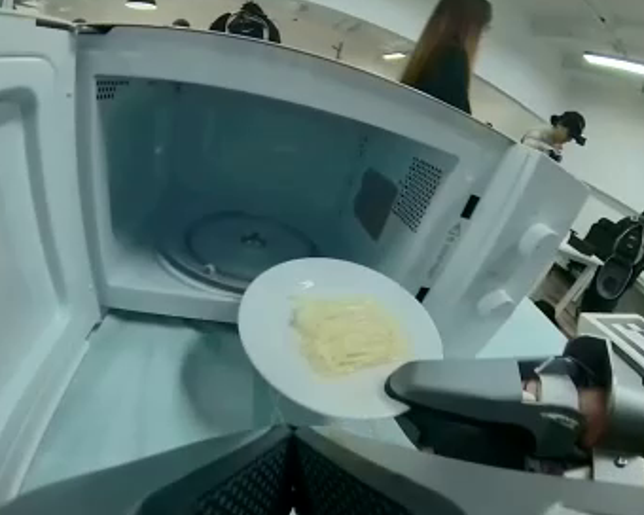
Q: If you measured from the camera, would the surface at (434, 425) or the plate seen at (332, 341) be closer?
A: surface at (434, 425)
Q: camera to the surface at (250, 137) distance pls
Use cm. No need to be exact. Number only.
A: 38
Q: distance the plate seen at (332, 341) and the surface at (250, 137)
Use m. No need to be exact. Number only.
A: 0.31
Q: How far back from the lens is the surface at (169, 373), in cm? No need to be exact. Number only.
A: 22
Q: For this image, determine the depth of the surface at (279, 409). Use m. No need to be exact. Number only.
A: 0.23
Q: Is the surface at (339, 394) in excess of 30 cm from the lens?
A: No.
